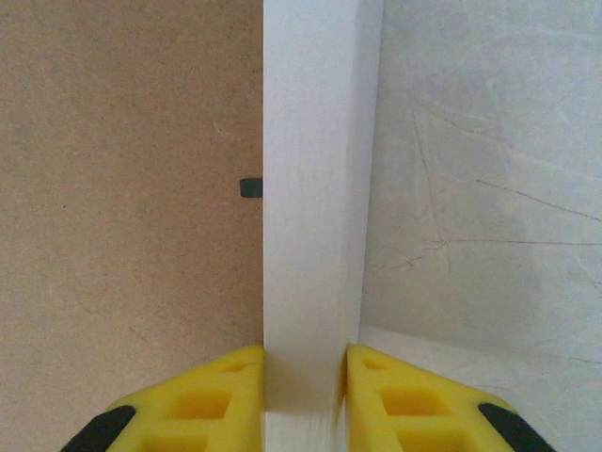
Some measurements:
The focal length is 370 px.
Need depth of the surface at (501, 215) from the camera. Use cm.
8.6 cm from the camera.
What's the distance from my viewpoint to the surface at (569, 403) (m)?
It's 0.091 m away.
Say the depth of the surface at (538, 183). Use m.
Approximately 0.082 m.
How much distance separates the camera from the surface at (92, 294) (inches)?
About 5.5 in from the camera.
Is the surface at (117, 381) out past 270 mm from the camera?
no
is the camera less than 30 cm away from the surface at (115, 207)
yes
